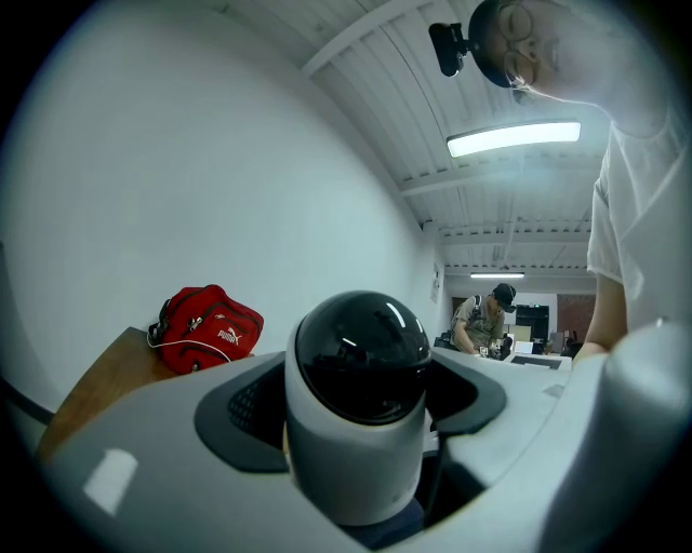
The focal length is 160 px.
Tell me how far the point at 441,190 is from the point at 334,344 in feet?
8.721

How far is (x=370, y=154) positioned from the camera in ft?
5.131

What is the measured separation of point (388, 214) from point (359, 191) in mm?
557

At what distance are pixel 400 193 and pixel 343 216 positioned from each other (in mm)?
1341

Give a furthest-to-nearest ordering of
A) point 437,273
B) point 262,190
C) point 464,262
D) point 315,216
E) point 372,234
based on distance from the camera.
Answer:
1. point 464,262
2. point 437,273
3. point 372,234
4. point 315,216
5. point 262,190

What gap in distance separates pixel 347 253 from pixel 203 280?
96.2 cm

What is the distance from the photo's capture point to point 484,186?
166.9cm

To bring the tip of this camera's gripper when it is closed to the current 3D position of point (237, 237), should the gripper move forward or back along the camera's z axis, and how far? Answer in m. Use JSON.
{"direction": "forward", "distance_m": 0.578}

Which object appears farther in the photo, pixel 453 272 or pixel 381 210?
pixel 453 272

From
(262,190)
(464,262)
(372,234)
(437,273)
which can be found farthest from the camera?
(464,262)

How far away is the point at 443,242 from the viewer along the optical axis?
3.104 meters

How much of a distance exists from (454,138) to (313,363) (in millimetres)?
1678

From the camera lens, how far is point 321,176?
1.066m

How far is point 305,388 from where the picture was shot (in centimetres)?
8.0

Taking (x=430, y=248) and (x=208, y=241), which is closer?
(x=208, y=241)

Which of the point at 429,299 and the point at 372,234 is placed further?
the point at 429,299

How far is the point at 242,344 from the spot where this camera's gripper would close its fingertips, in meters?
0.593

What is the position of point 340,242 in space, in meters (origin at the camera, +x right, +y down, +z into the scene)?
(-0.077, -0.239, 1.220)

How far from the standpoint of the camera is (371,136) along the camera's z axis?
152.9cm

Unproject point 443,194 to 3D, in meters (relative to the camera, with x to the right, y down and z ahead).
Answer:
(1.388, -1.177, 2.095)

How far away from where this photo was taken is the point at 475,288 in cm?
409.4

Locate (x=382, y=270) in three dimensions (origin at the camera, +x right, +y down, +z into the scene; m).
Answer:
(0.334, -0.036, 1.684)

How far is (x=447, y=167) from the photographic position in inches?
65.24

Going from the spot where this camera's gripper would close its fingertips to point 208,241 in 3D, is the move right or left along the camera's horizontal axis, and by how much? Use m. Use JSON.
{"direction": "left", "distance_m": 0.641}

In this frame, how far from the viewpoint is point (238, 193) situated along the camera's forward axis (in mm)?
672

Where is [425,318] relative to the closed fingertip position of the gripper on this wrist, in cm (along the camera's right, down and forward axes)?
(109.2, 59.4, 211.5)

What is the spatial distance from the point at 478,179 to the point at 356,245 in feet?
5.506
